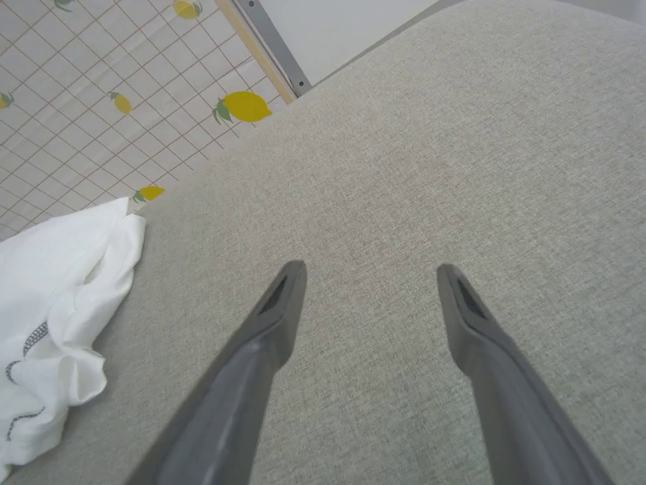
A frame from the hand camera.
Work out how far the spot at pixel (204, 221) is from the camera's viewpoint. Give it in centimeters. The depth is 29.0cm.
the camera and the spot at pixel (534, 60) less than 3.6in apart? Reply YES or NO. NO
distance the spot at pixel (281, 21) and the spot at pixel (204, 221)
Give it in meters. Close to 0.794m.
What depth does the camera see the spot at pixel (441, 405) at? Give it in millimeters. 132mm from the camera.
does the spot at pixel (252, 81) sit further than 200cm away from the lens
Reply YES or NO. NO
